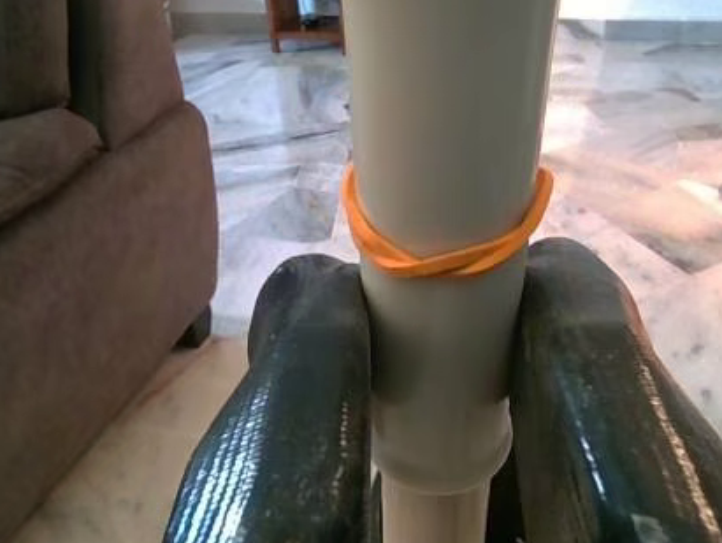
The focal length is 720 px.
Measure the spot at (43,538) to the spot at (104,283), straight line. Measure in centimeters.
=> 38.0 cm
From the camera's point of view, is the spot at (501,27) or the spot at (101,524) farther away?
=> the spot at (101,524)
Could you estimate how far the spot at (113,508) is from the camera (centimeters)?
=> 106.8 cm
Estimate the camera's range to the spot at (362,102). Measure in centimeters.
=> 7.4 cm
Let me know the depth of the spot at (506,134). Measure in centimeters.
=> 7.2 cm
